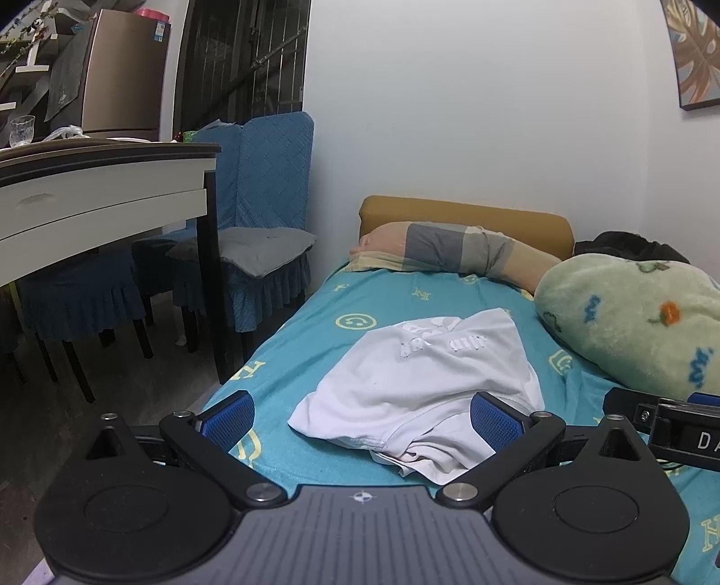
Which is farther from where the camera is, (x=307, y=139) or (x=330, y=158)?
(x=330, y=158)

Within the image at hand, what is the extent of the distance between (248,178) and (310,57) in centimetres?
63.5

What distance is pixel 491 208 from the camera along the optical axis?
117.0 centimetres

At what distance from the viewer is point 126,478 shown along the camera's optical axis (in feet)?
0.170

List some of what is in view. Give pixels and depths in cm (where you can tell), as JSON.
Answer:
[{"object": "white T-shirt", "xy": [419, 378]}, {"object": "teal bed sheet", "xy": [315, 342], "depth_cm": 54.5}, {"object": "striped pillow", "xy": [450, 250], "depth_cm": 90.4}, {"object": "white table", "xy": [90, 203], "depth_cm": 44.2}]

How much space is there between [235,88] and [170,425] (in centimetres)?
186.8

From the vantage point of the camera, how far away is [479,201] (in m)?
1.222

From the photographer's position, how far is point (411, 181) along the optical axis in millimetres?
1266

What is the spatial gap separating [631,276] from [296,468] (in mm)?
589

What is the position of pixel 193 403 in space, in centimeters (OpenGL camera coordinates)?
(-54.7, -29.8, -94.1)

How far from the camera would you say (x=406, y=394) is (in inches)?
14.88

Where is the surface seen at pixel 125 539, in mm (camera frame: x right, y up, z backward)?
(-41, -40, -36)

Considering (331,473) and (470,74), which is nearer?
(331,473)

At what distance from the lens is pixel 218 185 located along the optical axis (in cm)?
135.1

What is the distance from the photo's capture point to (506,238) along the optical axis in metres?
0.906

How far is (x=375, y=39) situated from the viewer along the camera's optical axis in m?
1.062

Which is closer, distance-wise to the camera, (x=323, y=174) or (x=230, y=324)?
(x=230, y=324)

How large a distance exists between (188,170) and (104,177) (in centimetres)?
25.3
